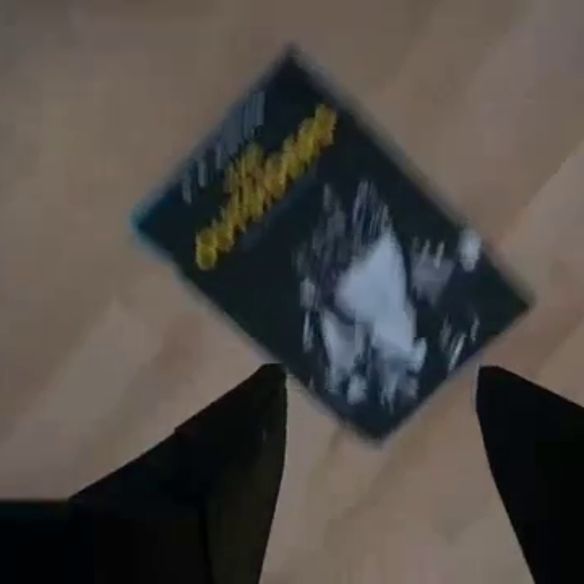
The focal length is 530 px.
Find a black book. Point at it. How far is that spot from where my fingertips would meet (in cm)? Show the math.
Where the fingertips would meet: pixel (379, 389), depth ≈ 11.0 cm
Black book: pixel (292, 221), depth ≈ 31.3 cm
Ahead = object depth − fingertip depth = 31.3 − 11.0 = 20.3 cm
Right of the fingertips ≈ -3.3 cm
Down from the fingertips ≈ -6.4 cm
Distance = √(ahead² + right² + down²) = √(20.3² + (-3.3)² + (-6.4)²) = 21.5 cm
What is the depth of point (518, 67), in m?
0.332
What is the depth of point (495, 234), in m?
0.352
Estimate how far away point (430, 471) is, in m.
0.381
